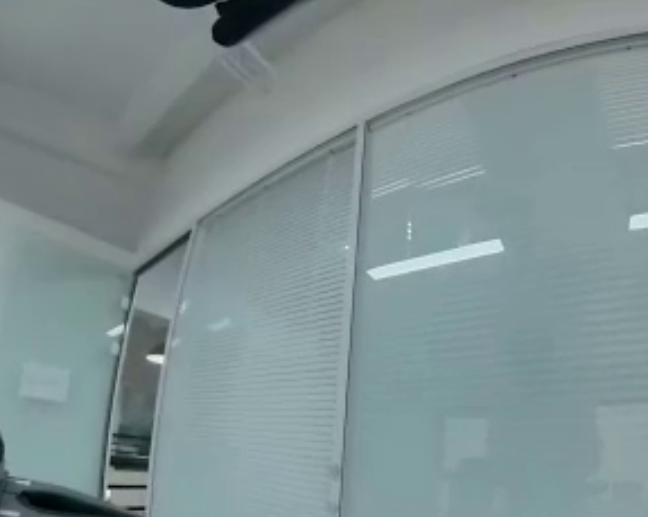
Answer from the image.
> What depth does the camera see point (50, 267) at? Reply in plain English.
Measured from the camera, point (50, 267) is 1.963 m away.
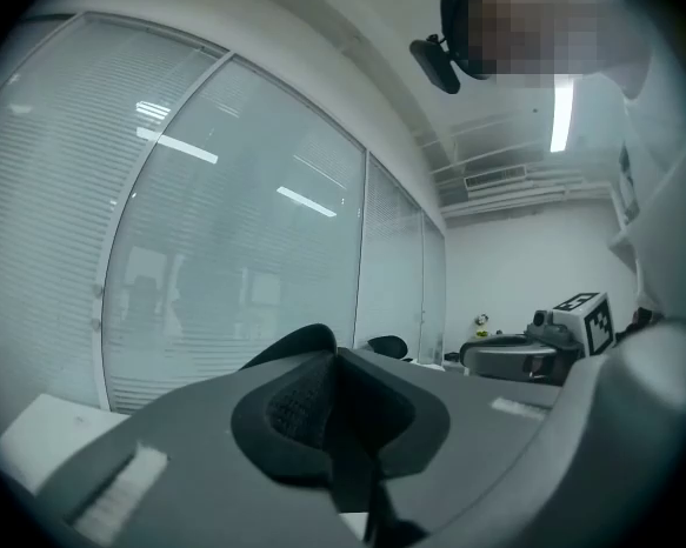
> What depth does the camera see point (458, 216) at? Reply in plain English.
Measured from the camera, point (458, 216) is 2.658 m away.
